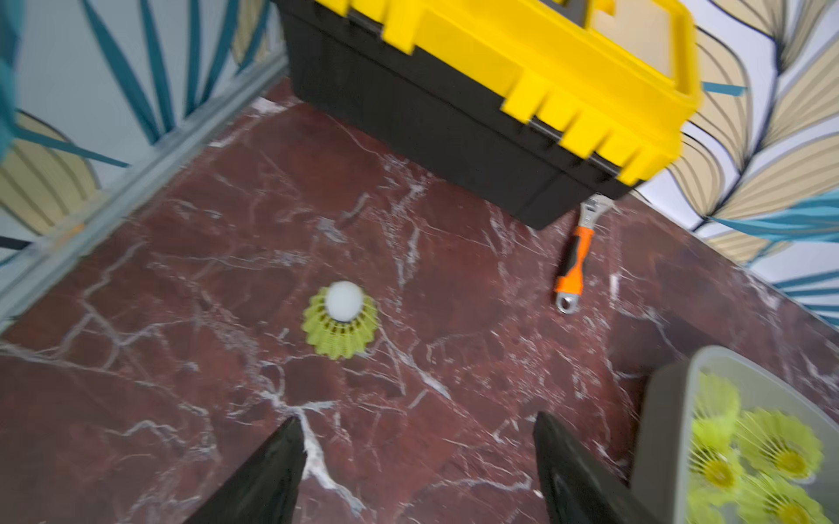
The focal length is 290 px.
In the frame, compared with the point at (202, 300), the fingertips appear lower.
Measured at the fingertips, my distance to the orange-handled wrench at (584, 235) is 34.9 centimetres.
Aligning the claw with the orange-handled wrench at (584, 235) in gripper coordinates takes 20.6 centimetres to the right and 5.1 centimetres down.
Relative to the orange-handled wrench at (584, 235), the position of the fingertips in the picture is lower.
